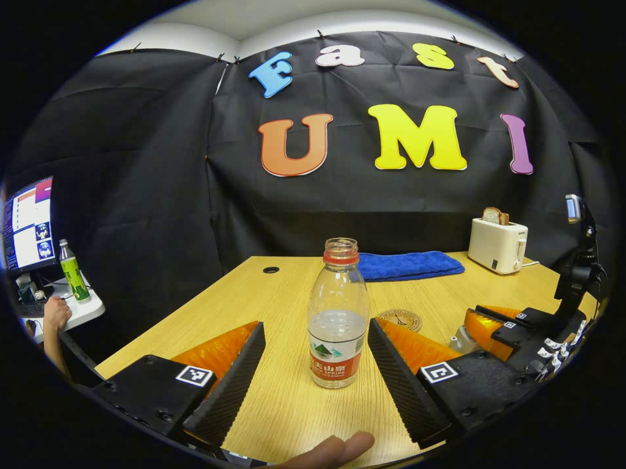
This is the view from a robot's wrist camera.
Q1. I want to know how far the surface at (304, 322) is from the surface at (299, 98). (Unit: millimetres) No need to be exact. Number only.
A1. 828

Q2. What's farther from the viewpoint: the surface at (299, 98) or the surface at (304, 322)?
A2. surface at (299, 98)

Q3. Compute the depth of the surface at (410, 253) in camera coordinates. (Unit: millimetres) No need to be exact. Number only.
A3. 588

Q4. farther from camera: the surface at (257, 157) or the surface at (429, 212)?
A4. surface at (257, 157)

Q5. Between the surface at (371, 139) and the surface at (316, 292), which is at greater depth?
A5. surface at (371, 139)

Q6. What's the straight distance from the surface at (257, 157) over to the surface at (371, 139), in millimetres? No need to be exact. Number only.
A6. 410

